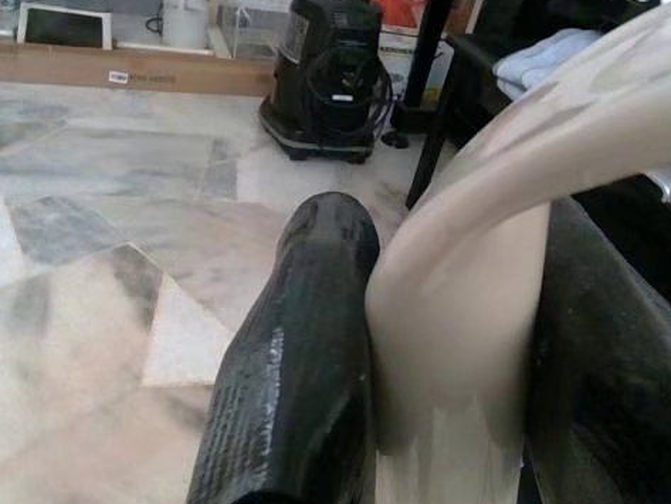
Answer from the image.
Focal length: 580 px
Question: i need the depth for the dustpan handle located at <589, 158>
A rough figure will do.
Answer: I'd estimate 0.07 m.

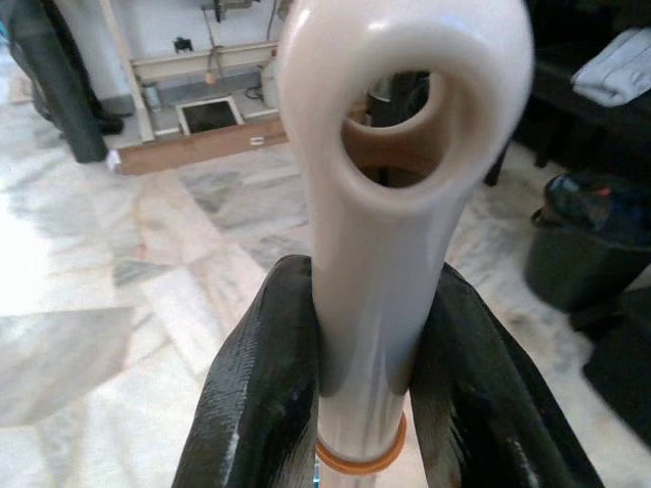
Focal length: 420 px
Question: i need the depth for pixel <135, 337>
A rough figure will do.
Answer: I'd estimate 1.07 m.

